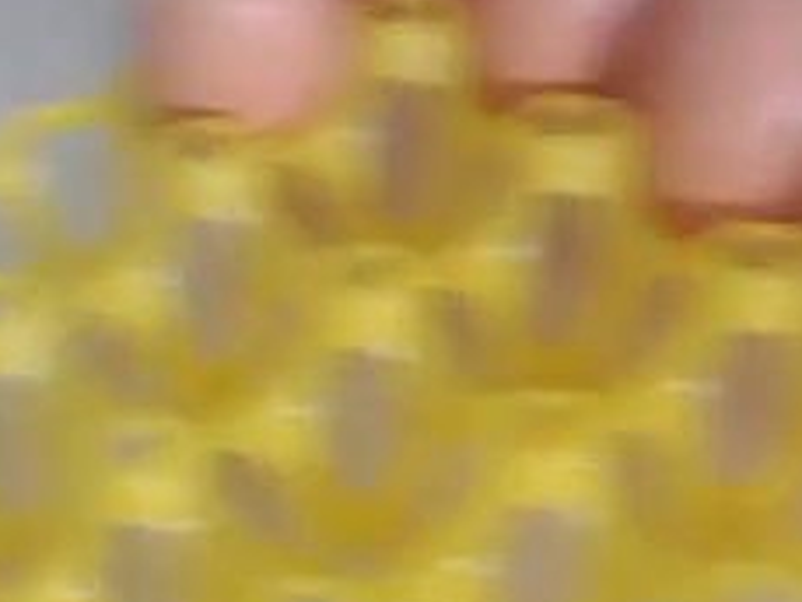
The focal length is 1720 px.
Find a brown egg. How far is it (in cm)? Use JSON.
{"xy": [239, 15], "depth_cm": 32.7}
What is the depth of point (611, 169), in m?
0.313
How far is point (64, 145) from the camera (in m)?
0.371
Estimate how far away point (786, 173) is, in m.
0.295
